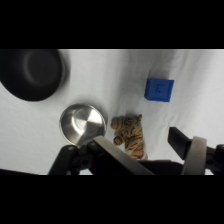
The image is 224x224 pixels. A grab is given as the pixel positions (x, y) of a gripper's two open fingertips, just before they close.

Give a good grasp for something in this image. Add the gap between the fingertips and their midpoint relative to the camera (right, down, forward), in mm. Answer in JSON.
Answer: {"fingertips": [[141, 92], [173, 87]], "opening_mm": 85, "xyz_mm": [122, -64, 330]}

